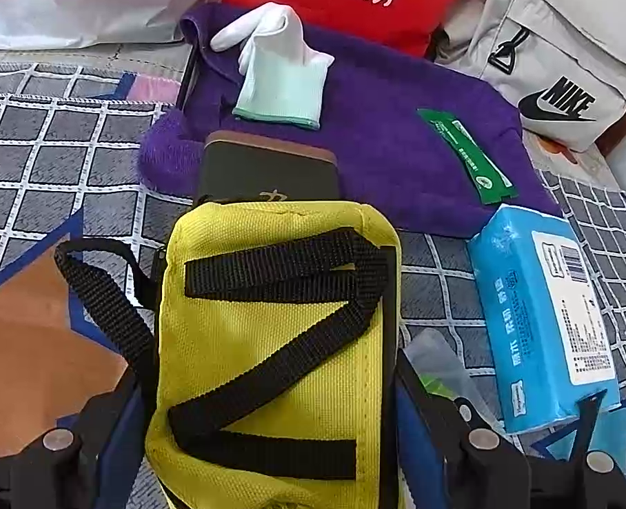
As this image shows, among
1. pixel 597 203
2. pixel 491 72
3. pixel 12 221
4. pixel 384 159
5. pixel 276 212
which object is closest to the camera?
pixel 276 212

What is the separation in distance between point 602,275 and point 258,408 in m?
0.447

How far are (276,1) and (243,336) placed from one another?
0.364 metres

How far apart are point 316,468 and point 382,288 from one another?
0.049 m

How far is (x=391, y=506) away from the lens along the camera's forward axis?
0.309 ft

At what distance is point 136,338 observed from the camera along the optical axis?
10.9cm

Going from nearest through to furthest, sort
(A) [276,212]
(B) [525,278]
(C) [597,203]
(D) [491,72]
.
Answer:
(A) [276,212] → (B) [525,278] → (D) [491,72] → (C) [597,203]

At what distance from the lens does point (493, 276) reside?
29.2cm

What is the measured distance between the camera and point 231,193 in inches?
8.05

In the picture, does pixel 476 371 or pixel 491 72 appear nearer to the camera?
pixel 476 371

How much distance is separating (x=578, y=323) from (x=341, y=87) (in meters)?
0.290

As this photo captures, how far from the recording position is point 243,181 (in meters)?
0.211

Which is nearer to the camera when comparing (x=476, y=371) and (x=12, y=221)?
(x=12, y=221)

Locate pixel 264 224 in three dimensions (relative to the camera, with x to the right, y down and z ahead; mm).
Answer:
(-13, -8, 114)

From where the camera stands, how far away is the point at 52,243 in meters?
0.217

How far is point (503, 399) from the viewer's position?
263mm

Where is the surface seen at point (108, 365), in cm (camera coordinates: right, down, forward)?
(-10.5, 5.8, 19.6)

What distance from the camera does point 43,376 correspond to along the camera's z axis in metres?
0.179

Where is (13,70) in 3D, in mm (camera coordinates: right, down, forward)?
(-248, -156, 266)

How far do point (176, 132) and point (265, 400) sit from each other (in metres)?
0.193

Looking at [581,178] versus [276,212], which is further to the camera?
[581,178]

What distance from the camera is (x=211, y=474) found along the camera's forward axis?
0.091 m

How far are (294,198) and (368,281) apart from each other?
11.3 cm
